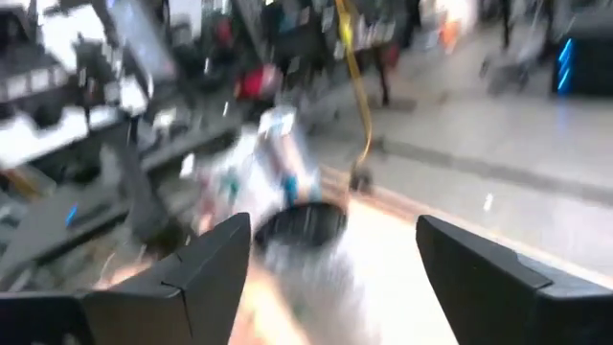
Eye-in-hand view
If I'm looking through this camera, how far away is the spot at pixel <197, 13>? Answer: ~290.0cm.
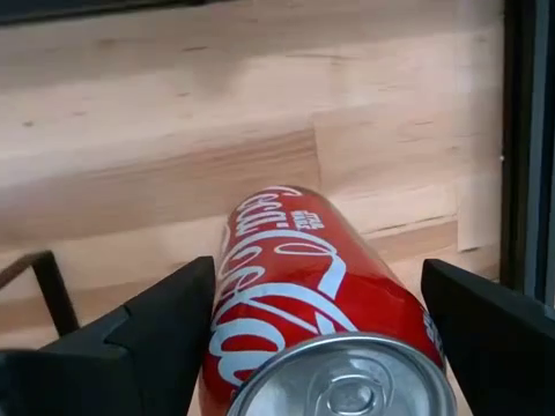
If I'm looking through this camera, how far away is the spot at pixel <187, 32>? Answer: ~16.7cm.
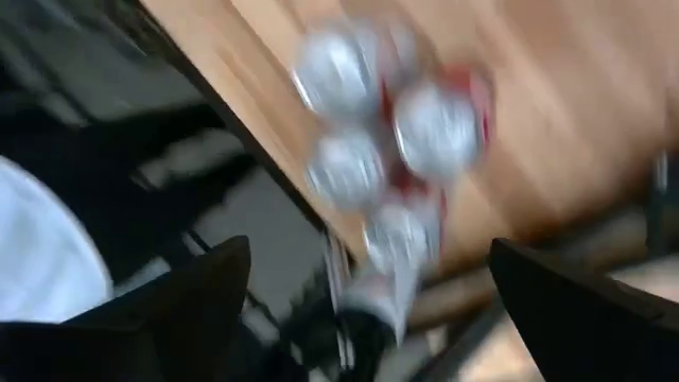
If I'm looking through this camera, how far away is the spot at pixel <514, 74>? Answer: ~29.1cm.
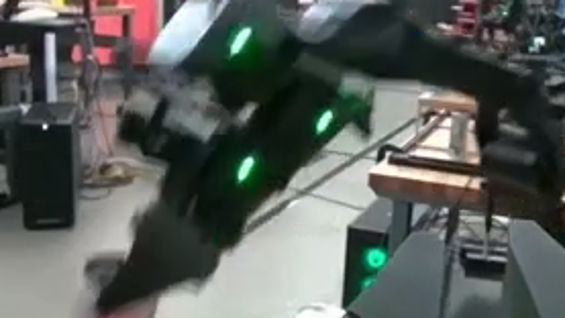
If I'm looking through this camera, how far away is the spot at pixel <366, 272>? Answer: ~238.2cm.
